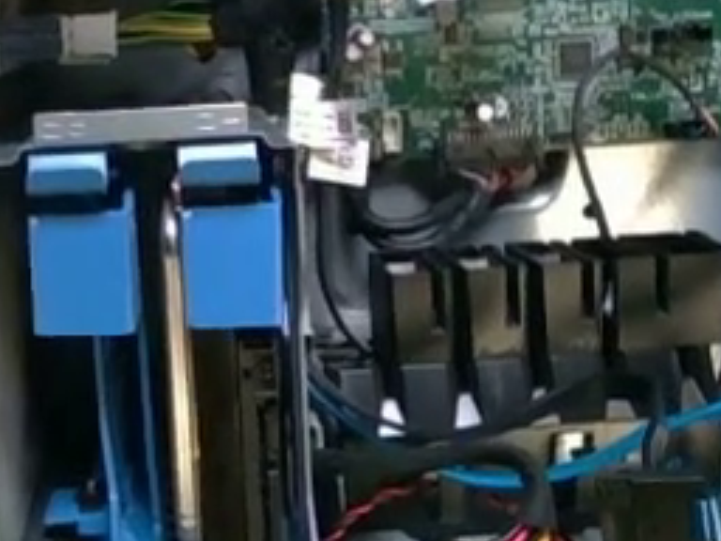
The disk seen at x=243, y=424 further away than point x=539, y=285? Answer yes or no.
no
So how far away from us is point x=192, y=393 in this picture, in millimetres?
244 mm
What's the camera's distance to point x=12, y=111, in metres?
0.248 m
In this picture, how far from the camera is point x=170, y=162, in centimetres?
23.5 cm
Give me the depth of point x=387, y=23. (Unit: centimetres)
36.5 cm
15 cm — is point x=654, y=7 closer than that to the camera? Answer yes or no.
no
